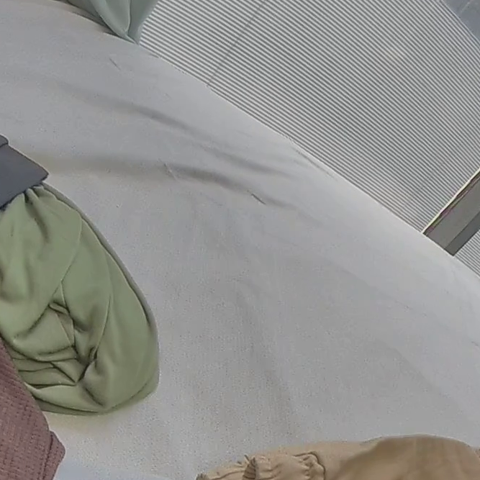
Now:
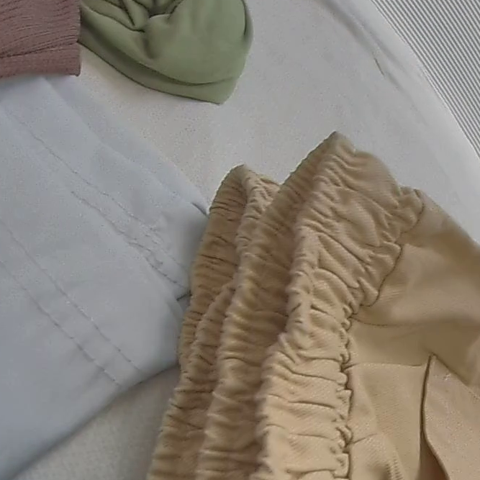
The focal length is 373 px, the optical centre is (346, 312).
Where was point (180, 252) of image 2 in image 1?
out of view
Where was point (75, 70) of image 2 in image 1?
[62, 452]
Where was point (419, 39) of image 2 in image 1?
[286, 115]
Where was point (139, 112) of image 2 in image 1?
[113, 445]
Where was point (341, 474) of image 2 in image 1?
out of view
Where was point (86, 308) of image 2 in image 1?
out of view
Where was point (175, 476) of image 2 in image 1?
out of view
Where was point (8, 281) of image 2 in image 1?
out of view
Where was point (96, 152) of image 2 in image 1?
out of view
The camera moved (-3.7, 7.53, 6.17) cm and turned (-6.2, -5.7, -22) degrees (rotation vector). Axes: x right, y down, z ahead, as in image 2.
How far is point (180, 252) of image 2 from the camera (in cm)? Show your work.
Same point in image 1: out of view, so can't triangulate
Depth by eye ≈ 10.3 cm
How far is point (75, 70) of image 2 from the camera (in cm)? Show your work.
Same point in image 1: (62, 452)
Lens distortion: too large to triangulate
Depth by eye ≈ 8.9 cm
